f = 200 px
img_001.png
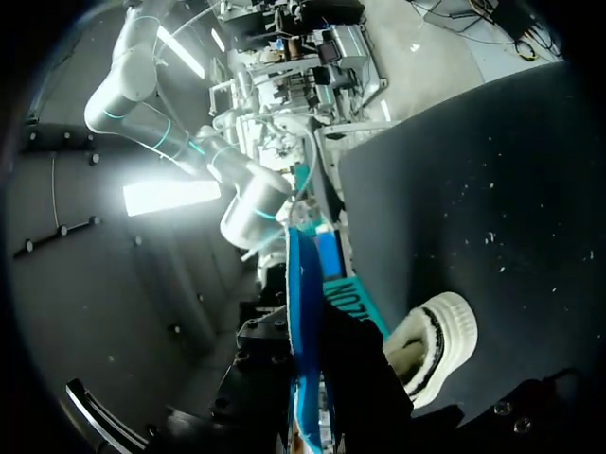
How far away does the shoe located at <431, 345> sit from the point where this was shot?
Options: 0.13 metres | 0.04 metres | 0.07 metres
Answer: 0.13 metres
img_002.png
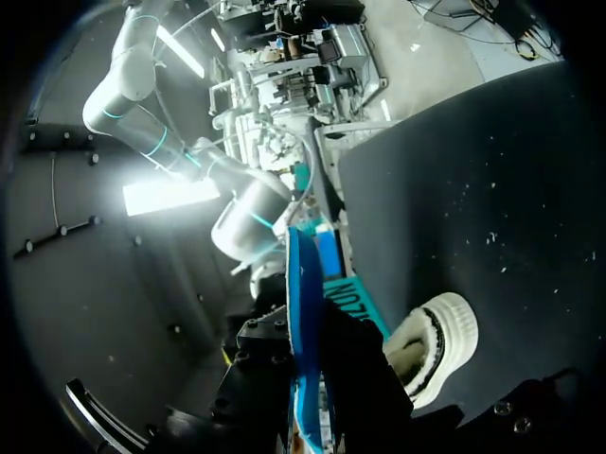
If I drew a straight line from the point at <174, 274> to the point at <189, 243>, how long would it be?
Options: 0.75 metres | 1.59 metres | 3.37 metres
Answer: 0.75 metres
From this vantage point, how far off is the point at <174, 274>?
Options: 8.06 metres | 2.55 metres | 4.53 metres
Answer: 2.55 metres
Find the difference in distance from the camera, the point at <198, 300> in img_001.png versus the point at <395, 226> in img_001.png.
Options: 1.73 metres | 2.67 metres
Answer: 2.67 metres
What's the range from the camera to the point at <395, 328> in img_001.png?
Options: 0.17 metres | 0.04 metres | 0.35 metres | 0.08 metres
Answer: 0.35 metres
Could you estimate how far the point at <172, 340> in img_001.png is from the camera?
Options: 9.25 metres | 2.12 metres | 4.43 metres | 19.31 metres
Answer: 2.12 metres
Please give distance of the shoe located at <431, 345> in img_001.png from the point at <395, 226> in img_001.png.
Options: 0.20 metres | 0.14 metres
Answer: 0.20 metres
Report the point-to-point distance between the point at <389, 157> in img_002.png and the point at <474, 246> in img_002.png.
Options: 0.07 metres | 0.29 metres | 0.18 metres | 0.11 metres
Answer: 0.18 metres
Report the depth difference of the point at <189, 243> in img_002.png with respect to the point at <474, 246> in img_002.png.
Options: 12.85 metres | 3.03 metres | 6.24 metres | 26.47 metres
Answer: 3.03 metres
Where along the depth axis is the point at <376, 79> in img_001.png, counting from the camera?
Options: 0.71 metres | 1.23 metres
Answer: 1.23 metres
